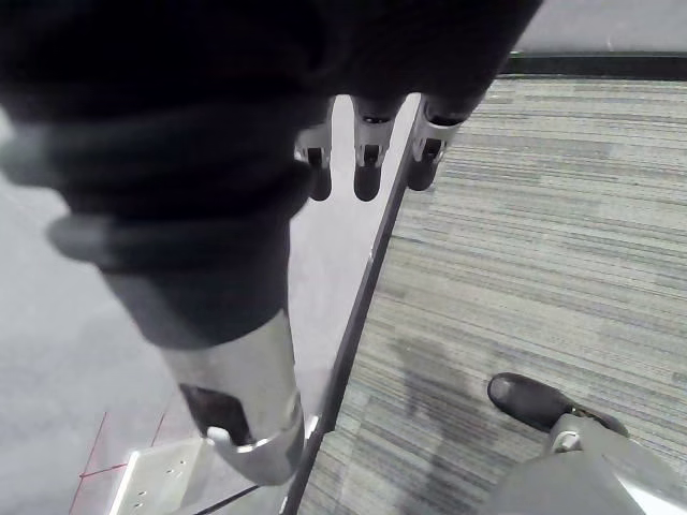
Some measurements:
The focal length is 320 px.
<question>What is the direct line distance between pixel column 614, row 158 and pixel column 550, row 305 in m? Tell me briefly.</question>
<answer>roughly 0.296 m</answer>
<question>Seen from the camera, which is farther off, pixel column 564, row 126 or pixel column 668, row 414? Tell me briefly.</question>
<answer>The more distant is pixel column 564, row 126.</answer>
<question>Now find how far pixel column 564, row 126 is from pixel column 668, row 414. [m] Tell me briefly.</question>
<answer>Somewhere around 0.520 m.</answer>
<question>Report the depth value at pixel column 550, row 305. [m] Tell me briefly.</question>
<answer>It's about 0.558 m away.</answer>
<question>Please estimate how far pixel column 348, row 250 lies from pixel column 613, row 191. [m] Tell me briefly.</question>
<answer>Around 0.480 m, point to point.</answer>
<question>Let me know the depth of pixel column 613, row 191. [m] Tell me briefly.</question>
<answer>Its depth is about 0.569 m.</answer>
<question>Depth of pixel column 484, row 483 from the viewer in m? Tell me briefly.</question>
<answer>0.525 m from the camera.</answer>
<question>Give me the depth of pixel column 348, row 250. [m] Tell me briefly.</question>
<answer>0.562 m, roughly.</answer>
